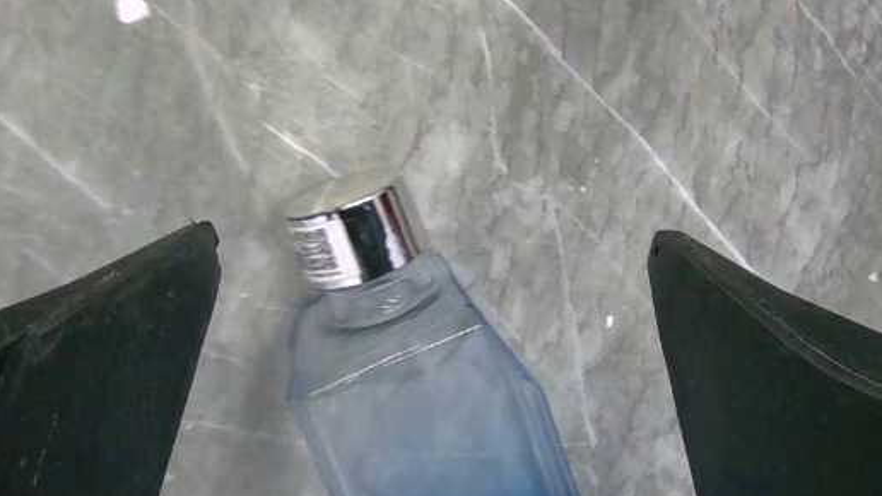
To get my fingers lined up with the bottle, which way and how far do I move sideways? Looks like 0.2 inches left.
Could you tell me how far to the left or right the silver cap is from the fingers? 0.8 inches left, approximately.
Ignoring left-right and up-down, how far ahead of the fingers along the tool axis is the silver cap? 0.9 inches ahead.
